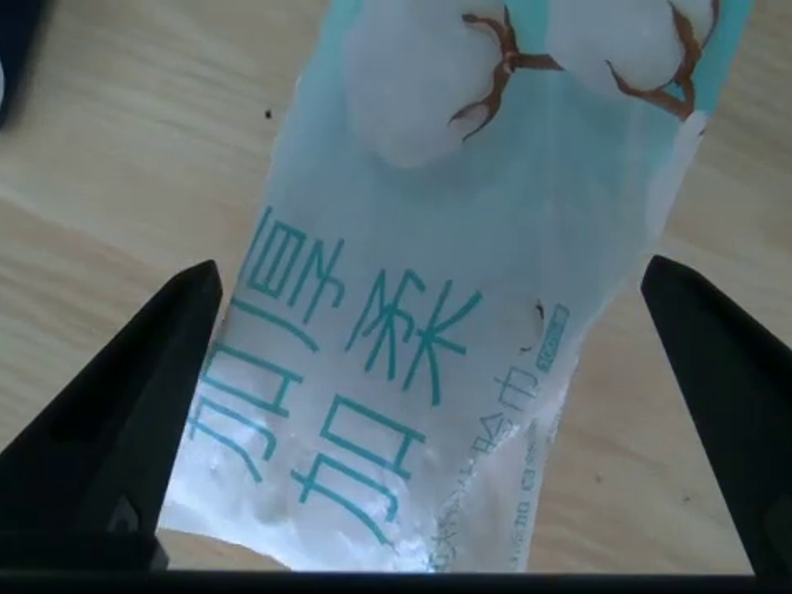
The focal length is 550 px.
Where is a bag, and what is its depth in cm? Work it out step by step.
Position in the image: (491, 132)
Edges: (266, 195), (598, 315)
Size in pixels = √((598 - 266)² + (315 - 195)²) = 353 px
Actual size ≈ 8.1 cm
Distance from the camera = focal length · actual size / size in pixels = 550 · 8.1 / 353 = 12.6 cm
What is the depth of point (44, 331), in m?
0.189
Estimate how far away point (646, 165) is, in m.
0.133
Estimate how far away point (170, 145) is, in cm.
19.1
